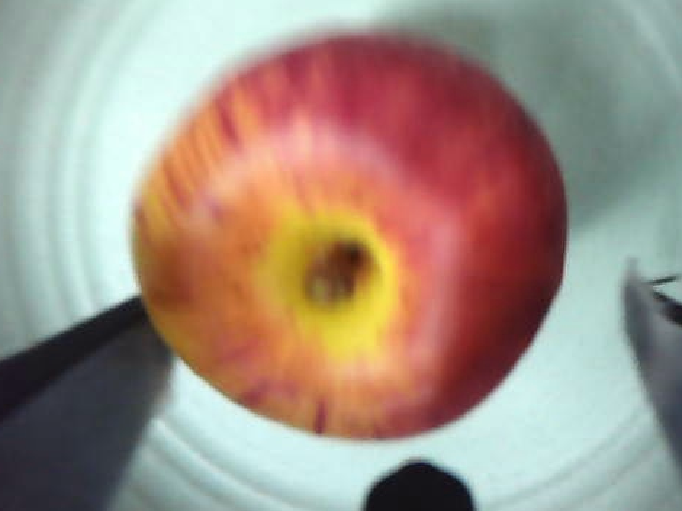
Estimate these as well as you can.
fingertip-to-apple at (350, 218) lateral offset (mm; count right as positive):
-8
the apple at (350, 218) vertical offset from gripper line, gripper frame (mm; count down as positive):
-33
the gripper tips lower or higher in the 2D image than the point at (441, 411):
higher
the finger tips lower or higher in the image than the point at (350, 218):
lower
